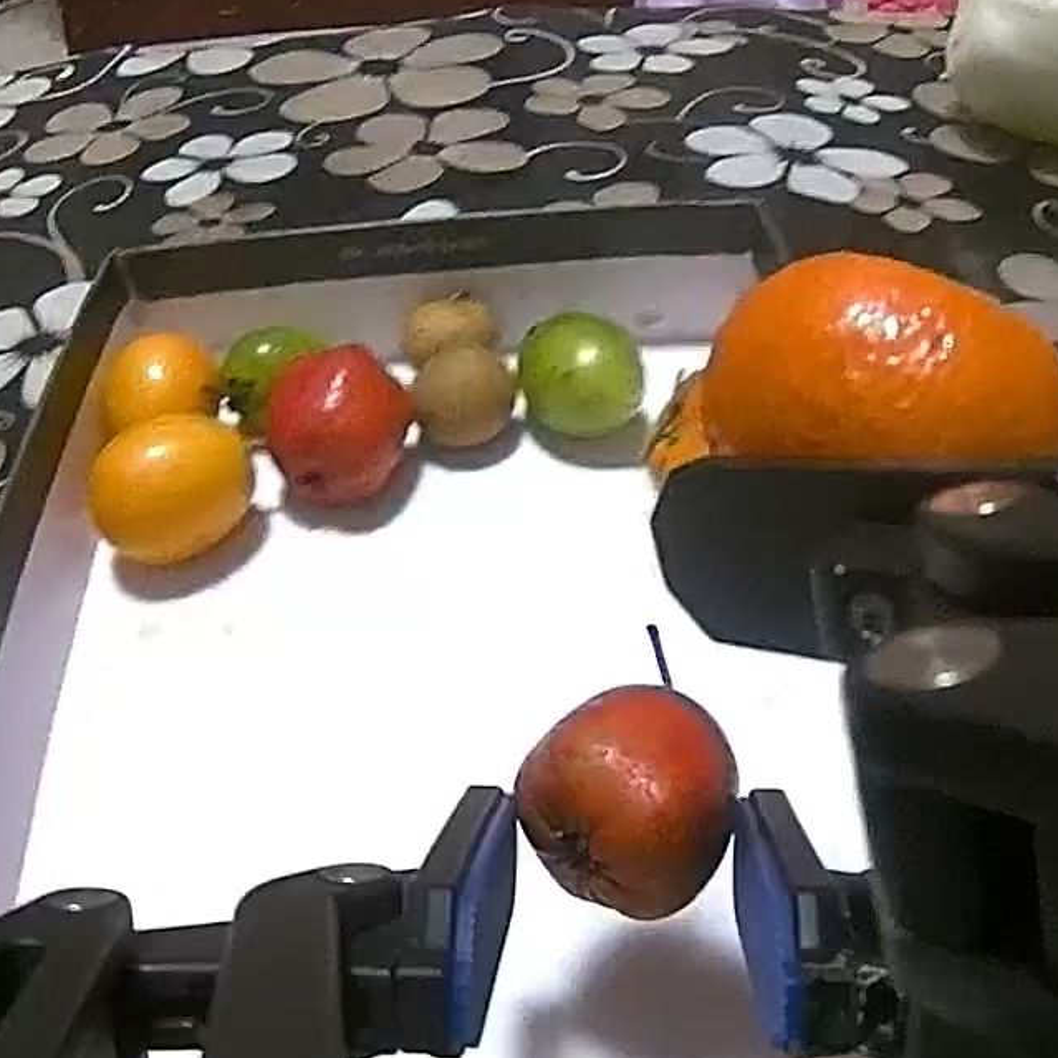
Operator: From the camera's view, is it untrue that the orange located at (855,355) is not to the left of the red fruit located at (625,795)?
Robot: No
Operator: Suppose the orange located at (855,355) moved straight down the image without any sideways drift. Would it end up in the right half of the frame?
Robot: Yes
